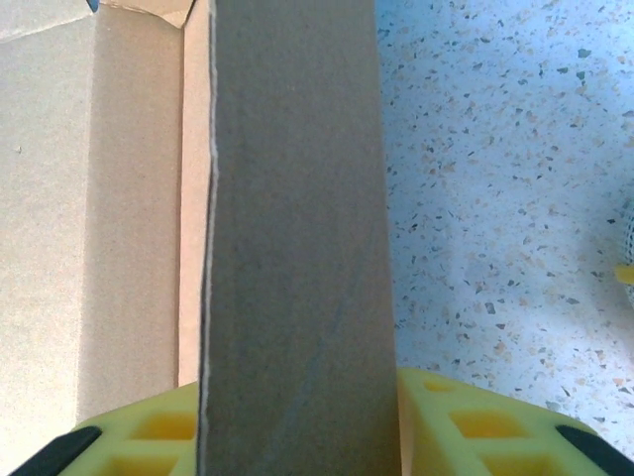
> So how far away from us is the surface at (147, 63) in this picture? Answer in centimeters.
about 21.4 centimeters
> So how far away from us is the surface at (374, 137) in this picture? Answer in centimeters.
about 8.2 centimeters
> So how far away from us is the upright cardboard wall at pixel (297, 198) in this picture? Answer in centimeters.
about 6.8 centimeters
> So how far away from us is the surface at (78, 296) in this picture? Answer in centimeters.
about 20.7 centimeters
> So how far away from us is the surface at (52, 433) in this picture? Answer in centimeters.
about 21.6 centimeters
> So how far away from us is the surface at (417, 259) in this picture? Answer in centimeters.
about 16.6 centimeters
